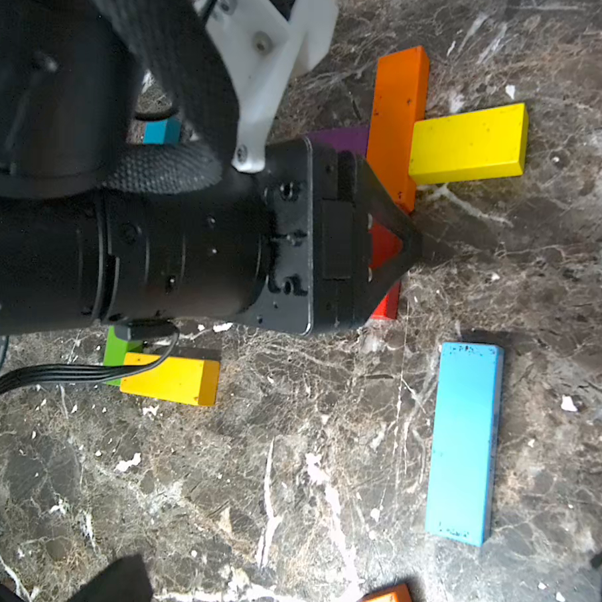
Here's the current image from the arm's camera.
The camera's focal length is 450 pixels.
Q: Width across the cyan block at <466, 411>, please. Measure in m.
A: 0.029
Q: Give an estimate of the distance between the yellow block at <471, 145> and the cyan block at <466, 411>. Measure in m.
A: 0.127
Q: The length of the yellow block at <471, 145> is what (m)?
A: 0.061
